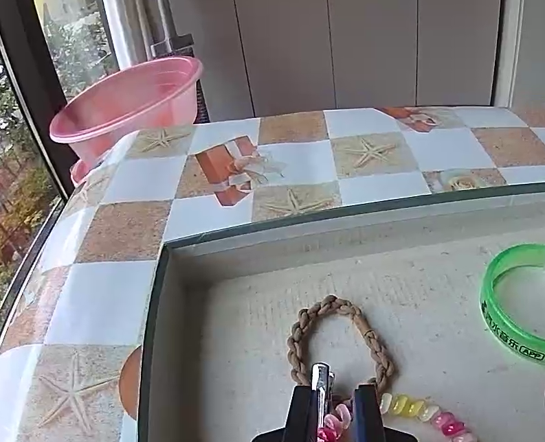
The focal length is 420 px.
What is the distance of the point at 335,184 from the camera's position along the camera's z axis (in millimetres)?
307

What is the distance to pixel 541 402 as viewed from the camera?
0.149 m

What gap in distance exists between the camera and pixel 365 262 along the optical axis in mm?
236

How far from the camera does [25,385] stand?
201 millimetres

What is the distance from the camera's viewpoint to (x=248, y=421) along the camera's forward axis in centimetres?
17.3

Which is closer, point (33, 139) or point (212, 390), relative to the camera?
point (212, 390)

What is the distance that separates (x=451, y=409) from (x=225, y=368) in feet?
0.355

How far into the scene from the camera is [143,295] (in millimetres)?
247

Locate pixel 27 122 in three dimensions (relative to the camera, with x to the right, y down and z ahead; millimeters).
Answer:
(-645, -279, 964)

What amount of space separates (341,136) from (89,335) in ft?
0.841

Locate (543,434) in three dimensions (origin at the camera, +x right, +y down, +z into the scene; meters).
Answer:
(0.115, 0.089, 0.137)

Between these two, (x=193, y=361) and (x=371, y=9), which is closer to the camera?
(x=193, y=361)

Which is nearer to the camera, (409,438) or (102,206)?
(409,438)

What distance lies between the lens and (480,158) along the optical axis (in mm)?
310

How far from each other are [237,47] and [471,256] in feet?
4.243

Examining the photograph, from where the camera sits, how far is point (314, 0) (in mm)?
1225

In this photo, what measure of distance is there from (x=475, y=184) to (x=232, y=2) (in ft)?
3.951

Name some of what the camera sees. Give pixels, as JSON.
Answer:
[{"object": "silver hair clip", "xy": [320, 378]}, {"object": "green bangle", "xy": [542, 311]}, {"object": "braided brown bracelet", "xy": [305, 325]}, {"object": "pink basin", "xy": [130, 106]}]
